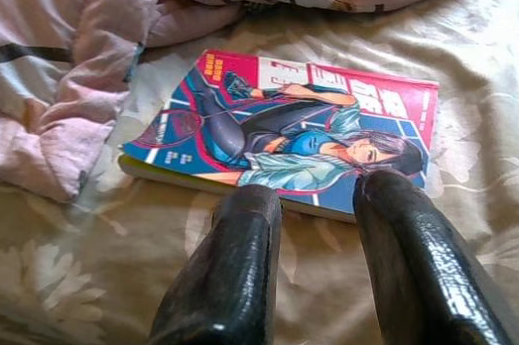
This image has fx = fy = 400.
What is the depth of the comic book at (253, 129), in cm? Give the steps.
Real span ≈ 21.1 cm
Opposite edges: (157, 114), (428, 157)
Apparent span = √((428 - 157)² + (157 - 114)²) = 274 px
Depth = focal length × real span / apparent span = 400 × 21.1 / 274 = 30.8 cm
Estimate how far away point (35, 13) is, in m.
0.306
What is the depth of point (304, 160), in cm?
28.4
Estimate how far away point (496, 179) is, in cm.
27.9
